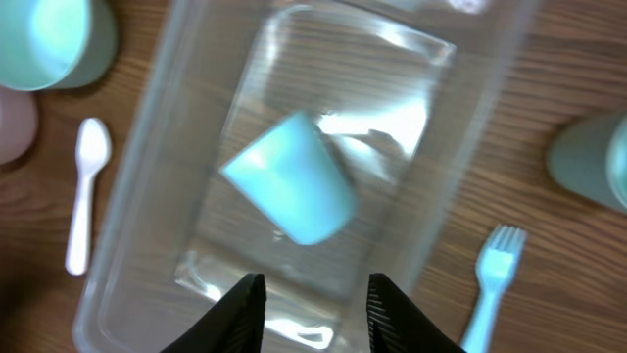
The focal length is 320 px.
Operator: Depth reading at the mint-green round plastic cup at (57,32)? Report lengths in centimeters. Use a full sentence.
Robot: The camera sees the mint-green round plastic cup at (57,32) at a depth of 30.8 cm.
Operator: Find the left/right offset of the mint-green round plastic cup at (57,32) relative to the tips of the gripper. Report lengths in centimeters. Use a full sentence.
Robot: The sideways correction needed to align the end effector with the mint-green round plastic cup at (57,32) is 25.0 cm left.
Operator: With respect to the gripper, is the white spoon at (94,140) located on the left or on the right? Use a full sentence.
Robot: With respect to the fingers, the white spoon at (94,140) is located on the left.
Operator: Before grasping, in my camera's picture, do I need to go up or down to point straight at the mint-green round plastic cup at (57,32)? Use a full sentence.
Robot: In the wrist camera image, pointing straight at the mint-green round plastic cup at (57,32) requires the gripper to move up.
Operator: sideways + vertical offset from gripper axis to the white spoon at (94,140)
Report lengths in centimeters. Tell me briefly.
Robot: You'd move 20.8 cm left and 2.4 cm down.
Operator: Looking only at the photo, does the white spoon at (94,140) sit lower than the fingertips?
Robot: No.
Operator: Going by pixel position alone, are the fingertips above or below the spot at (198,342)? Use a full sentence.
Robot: The fingertips appear above the spot at (198,342) in the picture.
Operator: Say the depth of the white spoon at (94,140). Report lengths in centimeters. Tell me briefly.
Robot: The depth of the white spoon at (94,140) is 30.1 cm.
